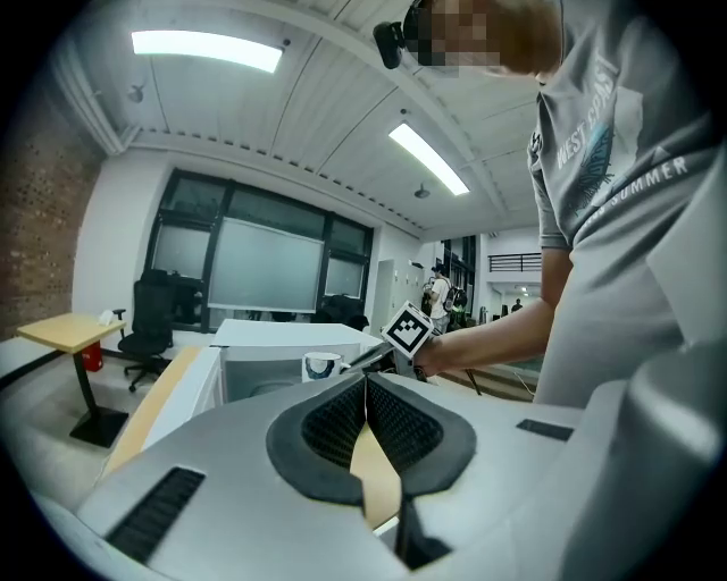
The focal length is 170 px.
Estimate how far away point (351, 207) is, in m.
2.856
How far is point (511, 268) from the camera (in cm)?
384.1
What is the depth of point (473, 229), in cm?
303.8
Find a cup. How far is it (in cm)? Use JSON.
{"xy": [320, 367], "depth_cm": 28.1}
